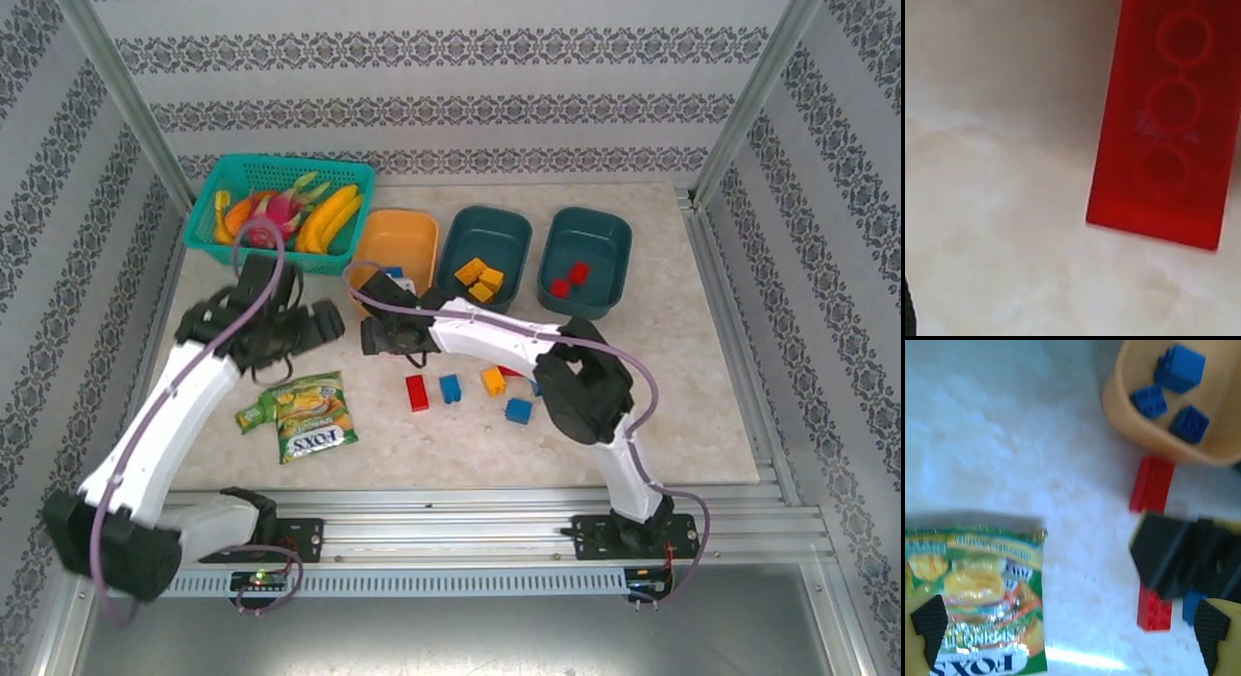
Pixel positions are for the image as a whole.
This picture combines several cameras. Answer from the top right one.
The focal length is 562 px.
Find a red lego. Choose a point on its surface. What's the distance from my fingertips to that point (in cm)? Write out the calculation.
Where the fingertips would meet: pixel (1113, 304), depth: about 9.3 cm
Red lego: pixel (1174, 104), depth: about 13.2 cm
Ahead = object depth - fingertip depth = 13.2 - 9.3 = 3.9 cm
Right of the fingertips: about 1.5 cm
Down from the fingertips: about -3.3 cm
Straight-line distance = sqrt(ahead^2 + right^2 + down^2) = sqrt(3.9^2 + 1.5^2 + (-3.3)^2) = 5.3 cm
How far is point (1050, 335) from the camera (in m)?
0.159
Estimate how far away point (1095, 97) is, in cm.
15.8
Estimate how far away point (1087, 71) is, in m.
0.159
